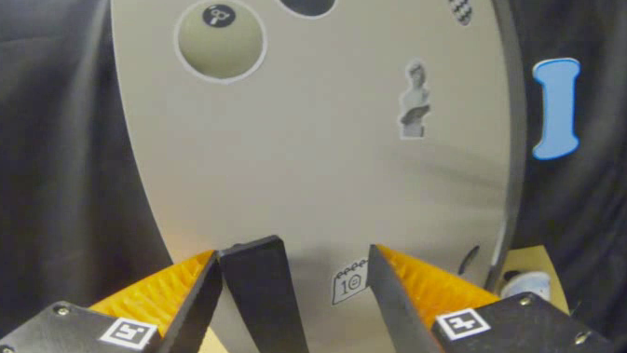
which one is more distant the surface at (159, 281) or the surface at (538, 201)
The surface at (538, 201)
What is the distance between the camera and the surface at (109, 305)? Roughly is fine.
85 mm
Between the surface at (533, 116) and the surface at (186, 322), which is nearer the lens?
The surface at (186, 322)
